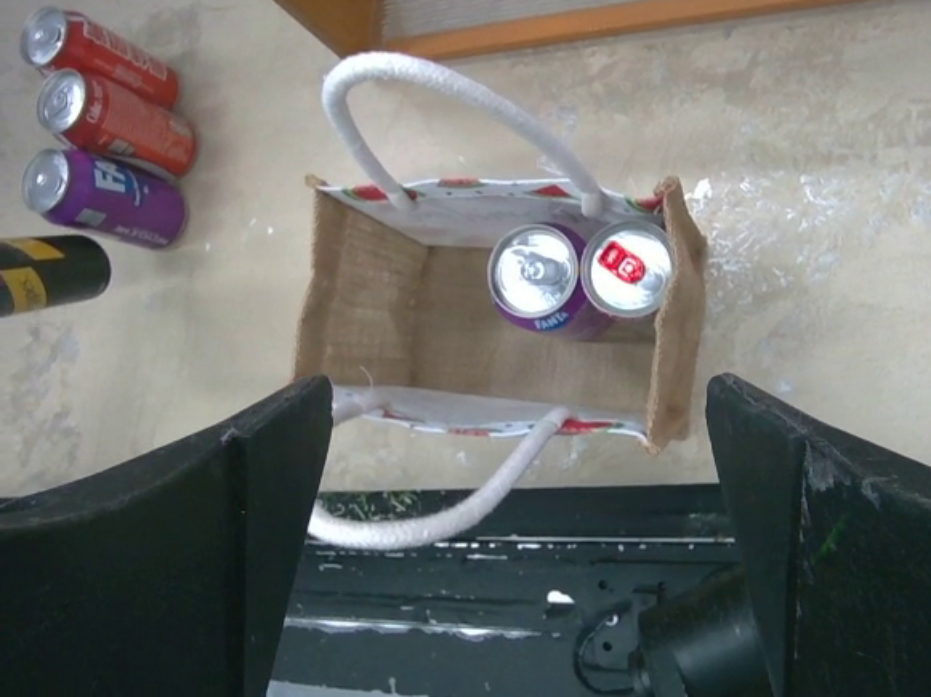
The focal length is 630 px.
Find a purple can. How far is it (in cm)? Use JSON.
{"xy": [84, 191], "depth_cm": 49.7}
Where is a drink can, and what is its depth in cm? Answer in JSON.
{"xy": [87, 111], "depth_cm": 50.0}
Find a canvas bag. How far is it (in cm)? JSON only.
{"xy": [407, 335], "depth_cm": 46.8}
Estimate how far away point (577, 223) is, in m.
0.36
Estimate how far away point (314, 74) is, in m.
0.57
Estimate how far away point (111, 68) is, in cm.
54.2
